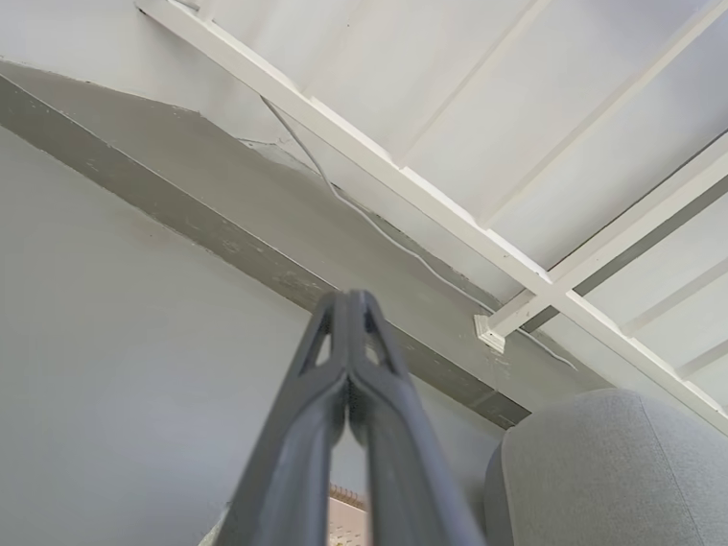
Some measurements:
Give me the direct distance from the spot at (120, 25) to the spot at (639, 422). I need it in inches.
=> 35.4 in.
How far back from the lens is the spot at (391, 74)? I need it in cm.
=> 94.0 cm.
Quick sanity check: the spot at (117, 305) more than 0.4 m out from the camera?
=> Yes.
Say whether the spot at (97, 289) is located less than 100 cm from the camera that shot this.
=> Yes.
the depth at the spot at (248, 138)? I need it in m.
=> 0.922 m.
